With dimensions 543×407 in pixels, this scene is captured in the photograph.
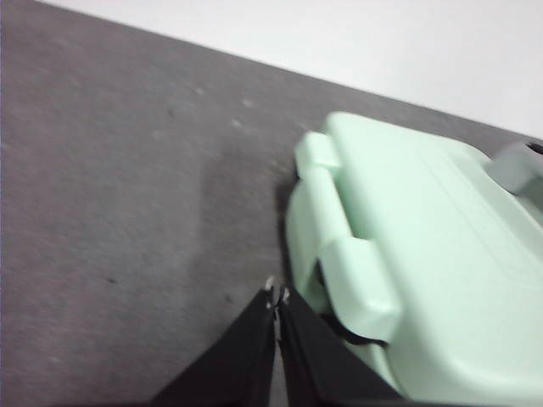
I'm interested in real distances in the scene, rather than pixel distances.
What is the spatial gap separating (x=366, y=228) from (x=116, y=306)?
152 millimetres

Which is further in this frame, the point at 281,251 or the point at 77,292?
the point at 281,251

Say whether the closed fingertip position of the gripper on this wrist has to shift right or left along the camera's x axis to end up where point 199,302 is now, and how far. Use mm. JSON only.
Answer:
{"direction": "left", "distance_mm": 50}

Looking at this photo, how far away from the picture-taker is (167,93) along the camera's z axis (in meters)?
0.461

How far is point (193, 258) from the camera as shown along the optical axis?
10.67 inches

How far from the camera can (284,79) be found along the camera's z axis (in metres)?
0.643

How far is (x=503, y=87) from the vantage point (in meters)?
0.760

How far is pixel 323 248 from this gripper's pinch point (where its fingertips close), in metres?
0.102

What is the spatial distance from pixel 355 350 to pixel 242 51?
579 mm

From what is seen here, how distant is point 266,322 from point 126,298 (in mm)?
164

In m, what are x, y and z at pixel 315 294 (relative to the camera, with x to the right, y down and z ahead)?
(0.024, 0.058, 0.246)

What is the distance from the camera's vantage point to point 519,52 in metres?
0.718

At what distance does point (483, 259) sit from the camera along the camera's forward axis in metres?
0.216

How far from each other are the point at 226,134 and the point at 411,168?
0.217m

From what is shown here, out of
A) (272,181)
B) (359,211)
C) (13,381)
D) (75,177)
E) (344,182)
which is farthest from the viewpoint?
(272,181)

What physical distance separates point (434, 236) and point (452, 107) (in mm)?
649

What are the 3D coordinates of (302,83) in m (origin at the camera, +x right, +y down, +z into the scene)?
(0.042, -0.205, 0.655)

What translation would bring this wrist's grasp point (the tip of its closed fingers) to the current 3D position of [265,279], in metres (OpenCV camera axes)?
(-0.010, 0.025, 0.154)

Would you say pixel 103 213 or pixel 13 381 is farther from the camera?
pixel 103 213

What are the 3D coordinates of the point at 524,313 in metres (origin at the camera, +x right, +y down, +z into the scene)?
(0.121, 0.054, 0.190)

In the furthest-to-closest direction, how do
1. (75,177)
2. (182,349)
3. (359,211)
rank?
(75,177), (359,211), (182,349)

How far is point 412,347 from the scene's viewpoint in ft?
0.561

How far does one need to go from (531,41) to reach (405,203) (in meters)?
0.670

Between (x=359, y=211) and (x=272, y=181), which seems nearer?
(x=359, y=211)

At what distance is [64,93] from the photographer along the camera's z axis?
0.388 m

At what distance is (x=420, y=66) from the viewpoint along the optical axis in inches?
28.16

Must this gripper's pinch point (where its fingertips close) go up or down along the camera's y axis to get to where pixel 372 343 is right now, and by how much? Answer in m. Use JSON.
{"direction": "down", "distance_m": 0.040}
